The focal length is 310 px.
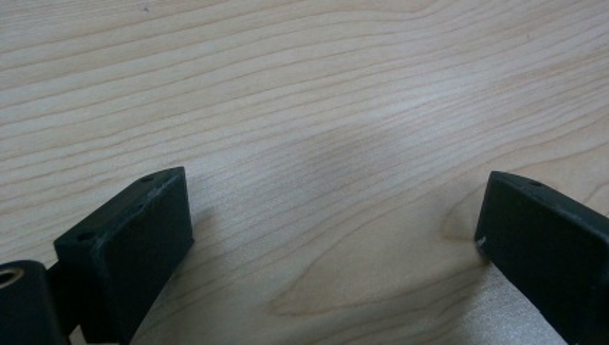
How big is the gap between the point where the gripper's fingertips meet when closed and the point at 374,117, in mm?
33

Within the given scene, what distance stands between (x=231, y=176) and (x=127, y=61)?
0.073 metres

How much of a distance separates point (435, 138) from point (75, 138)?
0.133m

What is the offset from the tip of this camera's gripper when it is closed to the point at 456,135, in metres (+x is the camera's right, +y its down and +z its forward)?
(0.046, -0.021, 0.001)

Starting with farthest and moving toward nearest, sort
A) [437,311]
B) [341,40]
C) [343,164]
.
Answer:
[341,40]
[343,164]
[437,311]

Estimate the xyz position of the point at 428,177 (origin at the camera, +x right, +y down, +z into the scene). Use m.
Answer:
(0.043, 0.002, 0.108)

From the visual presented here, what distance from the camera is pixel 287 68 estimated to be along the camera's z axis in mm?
129

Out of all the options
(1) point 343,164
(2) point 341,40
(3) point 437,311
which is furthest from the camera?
(2) point 341,40

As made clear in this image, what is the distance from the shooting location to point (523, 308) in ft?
0.282

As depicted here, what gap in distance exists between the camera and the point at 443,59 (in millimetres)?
131

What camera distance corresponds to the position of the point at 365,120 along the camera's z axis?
0.386ft

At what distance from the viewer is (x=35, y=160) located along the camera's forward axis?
0.363 ft

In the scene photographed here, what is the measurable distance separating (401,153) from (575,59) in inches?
3.58

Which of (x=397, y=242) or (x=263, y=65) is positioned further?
(x=263, y=65)

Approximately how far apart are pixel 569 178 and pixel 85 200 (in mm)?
166

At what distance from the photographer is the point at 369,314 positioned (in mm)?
89

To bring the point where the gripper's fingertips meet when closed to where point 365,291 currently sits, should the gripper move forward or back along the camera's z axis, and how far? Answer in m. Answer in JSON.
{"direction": "back", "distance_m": 0.021}

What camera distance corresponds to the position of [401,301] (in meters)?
0.091

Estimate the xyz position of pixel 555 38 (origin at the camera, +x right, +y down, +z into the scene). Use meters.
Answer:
(0.110, -0.059, 0.136)

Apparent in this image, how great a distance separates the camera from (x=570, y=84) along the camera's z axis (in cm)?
12.5

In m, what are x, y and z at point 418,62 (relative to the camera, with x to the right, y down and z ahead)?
(0.048, -0.046, 0.130)

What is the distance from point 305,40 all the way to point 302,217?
0.079m

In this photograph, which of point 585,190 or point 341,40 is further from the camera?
point 341,40

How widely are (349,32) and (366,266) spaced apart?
10.0cm

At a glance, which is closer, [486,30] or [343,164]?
[343,164]

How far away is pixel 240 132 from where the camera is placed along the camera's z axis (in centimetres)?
11.5

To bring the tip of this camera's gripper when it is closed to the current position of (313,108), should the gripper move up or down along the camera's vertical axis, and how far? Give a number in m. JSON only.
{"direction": "up", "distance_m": 0.032}
